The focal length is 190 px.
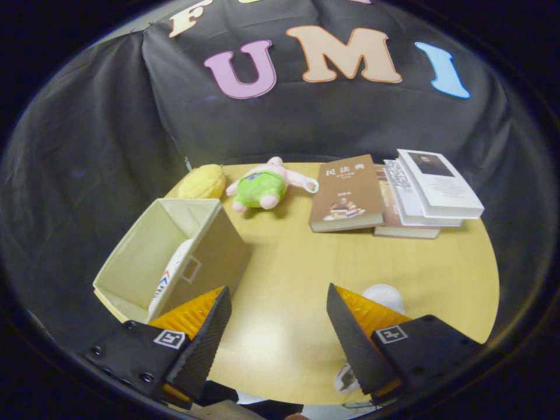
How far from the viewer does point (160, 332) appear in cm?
5.9

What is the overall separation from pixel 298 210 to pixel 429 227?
12.74 inches

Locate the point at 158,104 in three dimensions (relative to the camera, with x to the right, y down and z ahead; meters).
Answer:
(-0.594, -0.606, 0.660)

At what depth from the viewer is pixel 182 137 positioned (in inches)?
32.23

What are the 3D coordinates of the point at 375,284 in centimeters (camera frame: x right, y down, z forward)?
(17.8, 15.7, 30.0)

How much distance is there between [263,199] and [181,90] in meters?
0.750

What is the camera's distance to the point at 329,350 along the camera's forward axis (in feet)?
0.738

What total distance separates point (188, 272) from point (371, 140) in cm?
76.6

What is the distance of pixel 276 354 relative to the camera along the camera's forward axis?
23.8 centimetres

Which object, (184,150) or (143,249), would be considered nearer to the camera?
(143,249)

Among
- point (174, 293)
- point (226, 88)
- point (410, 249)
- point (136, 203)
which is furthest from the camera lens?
point (136, 203)

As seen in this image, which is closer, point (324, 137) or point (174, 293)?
point (174, 293)

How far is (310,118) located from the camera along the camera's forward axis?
0.659 metres

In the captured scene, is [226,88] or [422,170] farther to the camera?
[226,88]

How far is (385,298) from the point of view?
0.240 m

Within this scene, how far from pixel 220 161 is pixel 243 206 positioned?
21.32 inches

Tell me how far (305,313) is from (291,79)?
802 mm

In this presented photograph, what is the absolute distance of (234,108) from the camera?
682 mm

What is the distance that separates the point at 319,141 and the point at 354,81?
1.067ft

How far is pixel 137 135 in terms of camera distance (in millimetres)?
632

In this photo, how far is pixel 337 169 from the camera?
1.731 feet

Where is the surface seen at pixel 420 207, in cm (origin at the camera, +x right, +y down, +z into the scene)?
(29.5, -1.0, 32.5)

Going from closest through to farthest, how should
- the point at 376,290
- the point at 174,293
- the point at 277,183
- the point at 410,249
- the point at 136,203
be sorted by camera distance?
1. the point at 174,293
2. the point at 376,290
3. the point at 410,249
4. the point at 277,183
5. the point at 136,203
